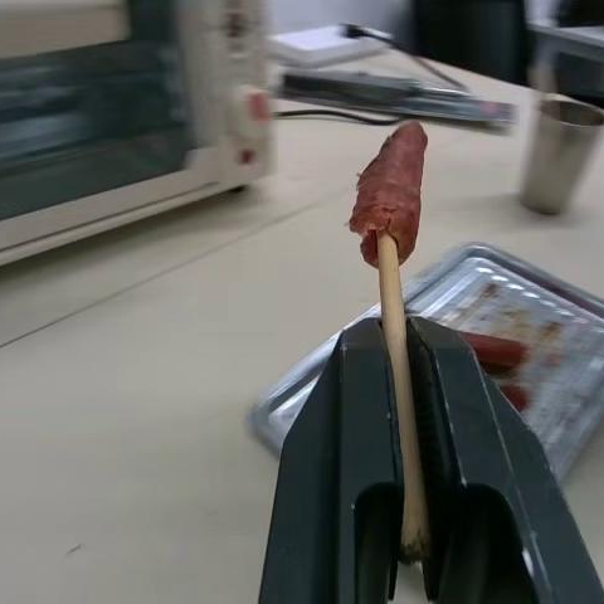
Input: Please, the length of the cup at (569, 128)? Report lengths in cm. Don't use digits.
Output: ten centimetres
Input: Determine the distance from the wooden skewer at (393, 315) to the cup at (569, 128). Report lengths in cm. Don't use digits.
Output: thirty-nine centimetres
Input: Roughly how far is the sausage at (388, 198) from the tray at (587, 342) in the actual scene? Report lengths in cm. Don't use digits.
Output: twenty-four centimetres
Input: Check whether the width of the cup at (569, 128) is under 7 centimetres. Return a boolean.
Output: true
